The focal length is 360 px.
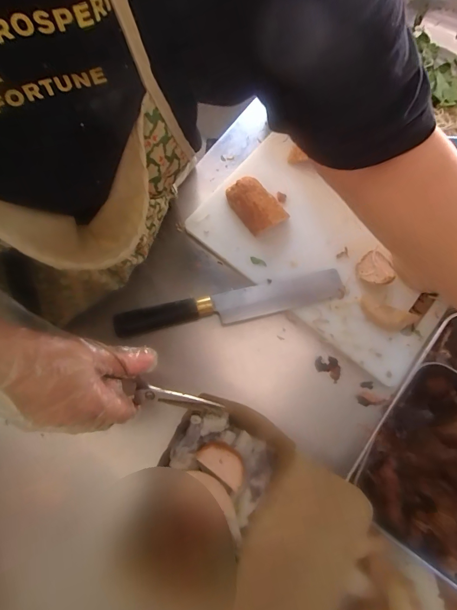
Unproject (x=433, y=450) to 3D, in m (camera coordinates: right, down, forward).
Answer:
(0.237, 0.168, 0.413)

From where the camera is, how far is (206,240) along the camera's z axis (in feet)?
1.63

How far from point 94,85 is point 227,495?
1.259 ft

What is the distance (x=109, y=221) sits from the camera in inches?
11.15

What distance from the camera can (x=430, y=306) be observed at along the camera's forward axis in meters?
0.48

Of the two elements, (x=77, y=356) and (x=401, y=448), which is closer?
(x=77, y=356)

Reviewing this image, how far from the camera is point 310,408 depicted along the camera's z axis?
0.46m

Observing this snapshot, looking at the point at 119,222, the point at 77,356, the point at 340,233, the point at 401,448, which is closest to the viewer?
the point at 119,222

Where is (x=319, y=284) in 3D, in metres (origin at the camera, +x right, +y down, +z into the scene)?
(0.124, -0.028, 0.489)

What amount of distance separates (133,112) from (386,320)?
393 mm

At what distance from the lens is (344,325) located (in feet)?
1.54

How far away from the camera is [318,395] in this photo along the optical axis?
460 millimetres

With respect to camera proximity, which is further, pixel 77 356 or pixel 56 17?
pixel 77 356

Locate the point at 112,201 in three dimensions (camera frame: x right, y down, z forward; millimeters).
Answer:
(-87, -78, 269)

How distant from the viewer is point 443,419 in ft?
1.44

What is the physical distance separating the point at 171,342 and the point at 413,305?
1.083 feet

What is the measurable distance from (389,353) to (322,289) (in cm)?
11.8

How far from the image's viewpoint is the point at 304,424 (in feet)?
1.48

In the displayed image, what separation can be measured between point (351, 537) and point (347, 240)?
1.174 ft

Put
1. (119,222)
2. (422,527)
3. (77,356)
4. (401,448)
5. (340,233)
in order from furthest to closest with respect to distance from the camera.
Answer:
1. (340,233)
2. (401,448)
3. (422,527)
4. (77,356)
5. (119,222)

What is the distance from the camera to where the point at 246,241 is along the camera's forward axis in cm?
49.9

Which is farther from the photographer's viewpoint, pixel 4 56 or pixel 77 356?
pixel 77 356

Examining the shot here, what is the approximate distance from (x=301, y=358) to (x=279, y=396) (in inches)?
2.25
